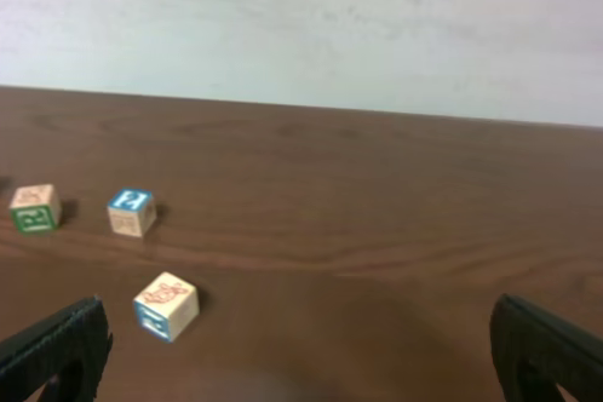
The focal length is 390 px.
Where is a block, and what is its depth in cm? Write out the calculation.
Location: (166, 303)
Edge pixels: (146, 328), (186, 283)
Apparent size = sqrt((186 - 146)^2 + (328 - 283)^2) = 60 px
True size: about 4.2 cm
Depth = focal length * true size / apparent size = 390 * 4.2 / 60 = 27.3 cm
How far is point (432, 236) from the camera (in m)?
0.38
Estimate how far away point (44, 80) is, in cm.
63.7
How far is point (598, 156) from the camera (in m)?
0.54
